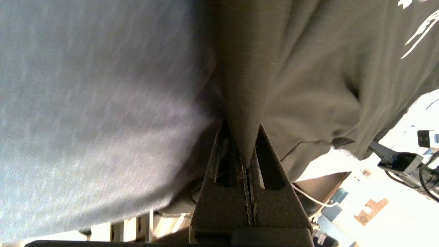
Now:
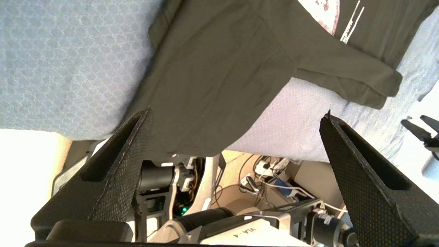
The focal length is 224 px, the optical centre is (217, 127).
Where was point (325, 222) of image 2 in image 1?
[320, 242]
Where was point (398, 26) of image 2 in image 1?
out of view
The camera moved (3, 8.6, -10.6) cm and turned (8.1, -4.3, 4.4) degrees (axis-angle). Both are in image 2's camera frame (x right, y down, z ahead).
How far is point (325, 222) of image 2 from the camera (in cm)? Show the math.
Same point in image 1: (320, 242)
Lens distortion: small
Corrected for the turn = (320, 242) rotated by (-8.1, 4.3, -4.4) degrees = (363, 281)
Disparity in y = 281 - 222 = 59 px
Pixels from centre = 281 - 127 = 154 px
Depth = (focal length * move down - pixels from centre * move ahead) / disparity = (224 * 8.6 - 154 * (-10.6)) / 59 = (1926.4 - (-1632.4)) / 59 = 3558.8 / 59 = 60.3 cm
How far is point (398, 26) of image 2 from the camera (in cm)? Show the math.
Same point in image 1: out of view, so can't triangulate
Depth: about 44.7 cm
